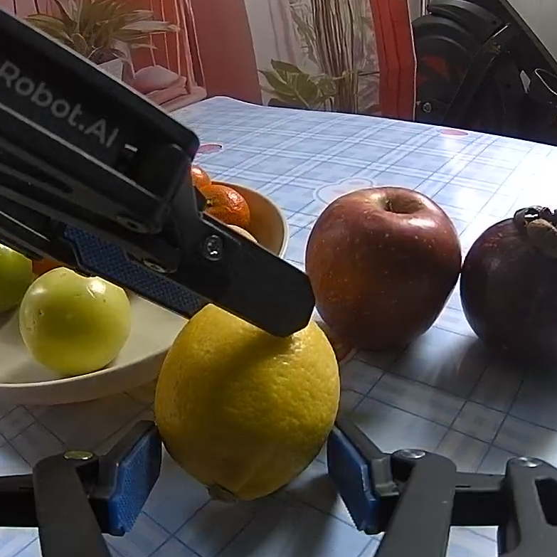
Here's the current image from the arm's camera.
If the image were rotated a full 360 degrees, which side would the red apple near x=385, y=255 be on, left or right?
Right.
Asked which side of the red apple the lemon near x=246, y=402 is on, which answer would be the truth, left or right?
Left.
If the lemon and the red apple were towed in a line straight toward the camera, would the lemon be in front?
Yes.
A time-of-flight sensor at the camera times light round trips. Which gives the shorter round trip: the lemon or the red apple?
The lemon.
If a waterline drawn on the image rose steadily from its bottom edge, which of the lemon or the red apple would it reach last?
The red apple.
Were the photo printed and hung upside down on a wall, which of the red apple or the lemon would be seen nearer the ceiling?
The lemon.
